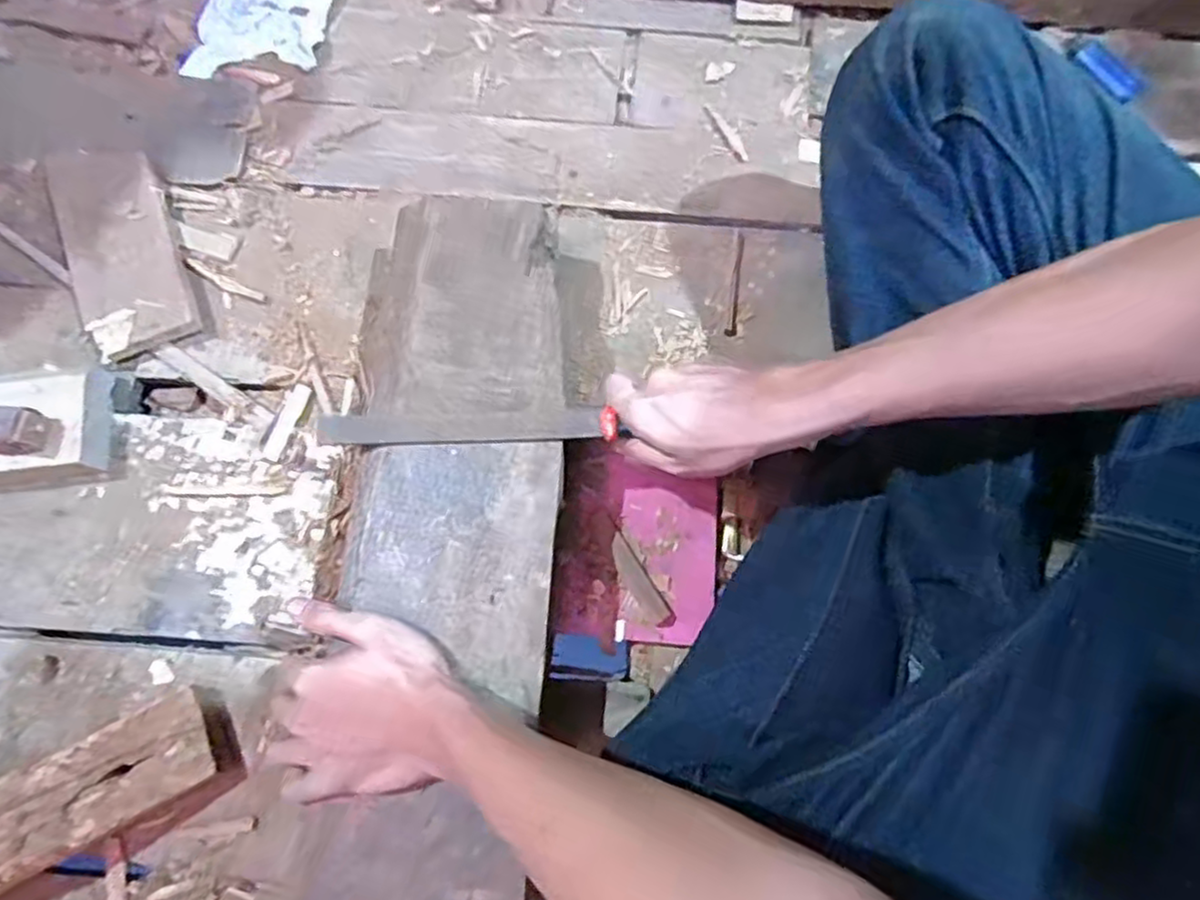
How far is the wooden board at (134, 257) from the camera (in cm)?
59.7
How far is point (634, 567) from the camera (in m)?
0.55
